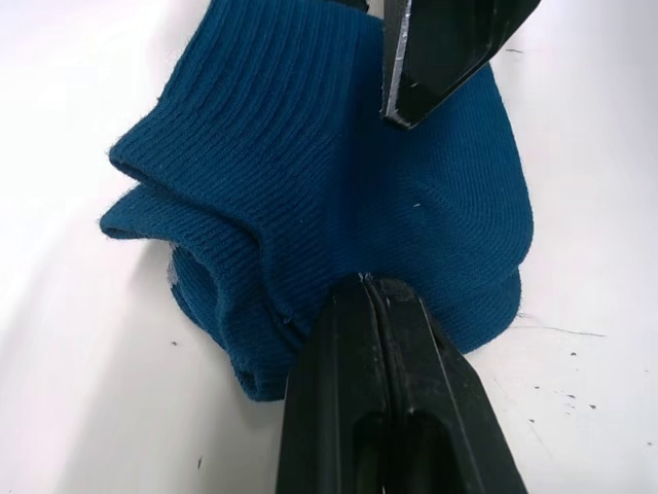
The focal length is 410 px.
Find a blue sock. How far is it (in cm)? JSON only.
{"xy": [282, 189], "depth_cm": 8.6}
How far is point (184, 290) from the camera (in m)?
0.094
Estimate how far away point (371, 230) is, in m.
0.097
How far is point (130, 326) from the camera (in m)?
0.109
